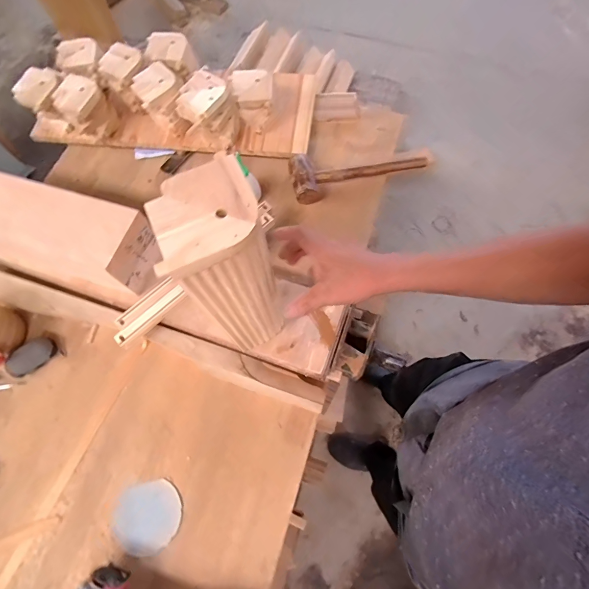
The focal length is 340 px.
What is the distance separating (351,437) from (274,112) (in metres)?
1.130

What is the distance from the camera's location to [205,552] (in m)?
0.563

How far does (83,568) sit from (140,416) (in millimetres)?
240

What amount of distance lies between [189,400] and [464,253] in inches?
61.82

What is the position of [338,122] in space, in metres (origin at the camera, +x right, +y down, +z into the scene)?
(0.108, -0.427, 0.843)

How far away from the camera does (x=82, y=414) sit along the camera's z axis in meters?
0.649

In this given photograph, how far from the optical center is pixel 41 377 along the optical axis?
667mm

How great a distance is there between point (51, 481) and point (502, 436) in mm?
713

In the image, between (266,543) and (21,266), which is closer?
(266,543)

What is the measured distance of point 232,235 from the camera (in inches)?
11.85

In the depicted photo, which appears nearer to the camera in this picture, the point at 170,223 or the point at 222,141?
the point at 170,223

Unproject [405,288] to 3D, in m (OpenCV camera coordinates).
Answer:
(0.124, -0.007, 0.381)

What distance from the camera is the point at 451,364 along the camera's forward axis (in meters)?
0.603

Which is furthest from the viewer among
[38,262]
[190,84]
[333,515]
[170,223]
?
[333,515]

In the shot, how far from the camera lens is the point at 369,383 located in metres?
1.390

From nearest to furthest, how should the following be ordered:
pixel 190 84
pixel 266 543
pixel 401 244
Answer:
pixel 266 543
pixel 190 84
pixel 401 244

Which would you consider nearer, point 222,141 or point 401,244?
point 222,141

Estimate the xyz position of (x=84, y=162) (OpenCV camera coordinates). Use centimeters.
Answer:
(-53.3, -33.6, 86.6)

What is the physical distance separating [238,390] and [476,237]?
5.075 feet

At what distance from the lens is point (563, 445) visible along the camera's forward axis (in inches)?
9.36

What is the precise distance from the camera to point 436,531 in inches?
13.31

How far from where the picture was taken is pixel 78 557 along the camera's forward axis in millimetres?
566

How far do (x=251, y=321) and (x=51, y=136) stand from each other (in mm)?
747
